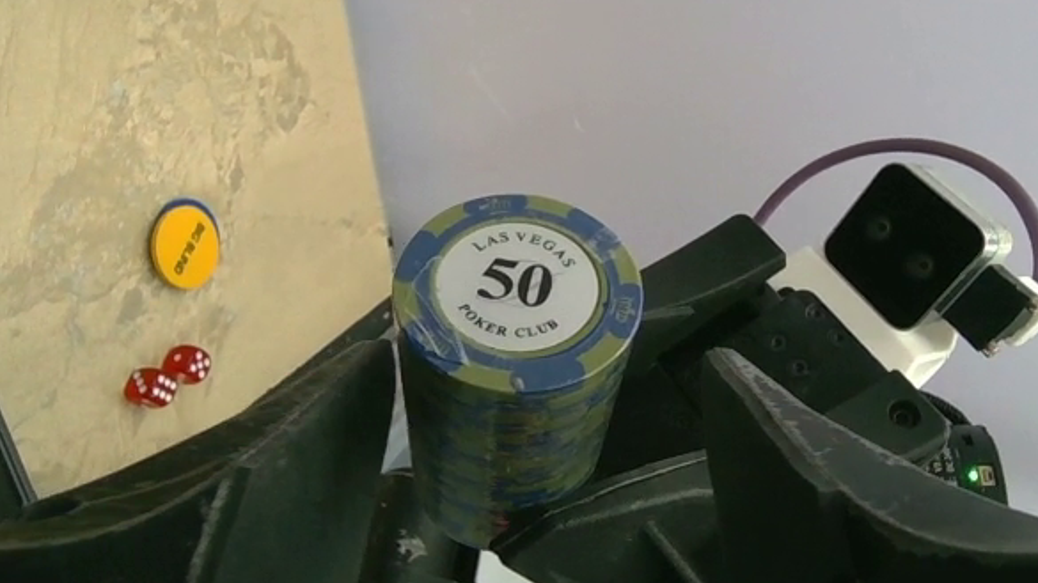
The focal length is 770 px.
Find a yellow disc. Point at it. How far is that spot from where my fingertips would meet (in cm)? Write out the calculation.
Where the fingertips would meet: pixel (547, 360), depth: about 14.8 cm
Yellow disc: pixel (183, 243), depth: about 43.7 cm
Ahead = object depth - fingertip depth = 43.7 - 14.8 = 28.9 cm
Right of the fingertips: about -22.3 cm
Down from the fingertips: about -1.9 cm
Straight-line distance = sqrt(ahead^2 + right^2 + down^2) = sqrt(28.9^2 + (-22.3)^2 + (-1.9)^2) = 36.6 cm
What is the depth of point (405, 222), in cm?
71.3
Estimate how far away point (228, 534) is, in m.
0.078
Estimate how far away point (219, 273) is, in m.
0.472
